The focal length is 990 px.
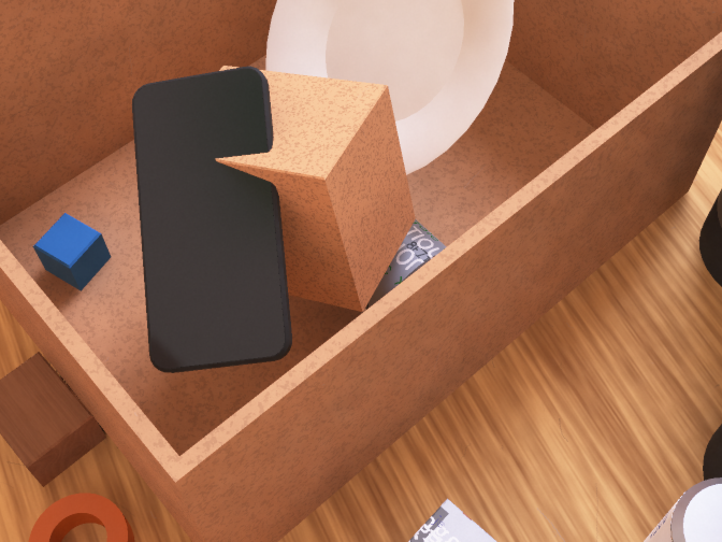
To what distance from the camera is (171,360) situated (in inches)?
18.86

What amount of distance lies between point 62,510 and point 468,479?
23.2 centimetres

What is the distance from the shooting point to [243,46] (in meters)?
0.721

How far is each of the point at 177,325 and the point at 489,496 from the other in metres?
0.213

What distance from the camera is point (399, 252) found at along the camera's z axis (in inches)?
22.74

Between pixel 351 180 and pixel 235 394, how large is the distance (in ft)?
0.591

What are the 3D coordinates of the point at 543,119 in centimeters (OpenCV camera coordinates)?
(13.1, -10.9, 71.1)

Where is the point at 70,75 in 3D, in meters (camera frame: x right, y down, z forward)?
(-0.184, -0.123, 0.621)

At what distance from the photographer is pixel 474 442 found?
58.8 centimetres

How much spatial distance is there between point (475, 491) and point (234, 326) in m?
0.189

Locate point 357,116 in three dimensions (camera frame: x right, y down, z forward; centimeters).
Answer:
(-0.2, -7.7, 49.1)

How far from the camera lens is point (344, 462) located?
1.789 feet

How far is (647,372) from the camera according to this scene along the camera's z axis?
61.1 centimetres

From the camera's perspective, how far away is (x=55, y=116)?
636 millimetres

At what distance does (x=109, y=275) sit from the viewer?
64.6 centimetres

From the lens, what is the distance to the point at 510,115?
71.3cm

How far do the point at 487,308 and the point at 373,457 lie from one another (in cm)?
11.6
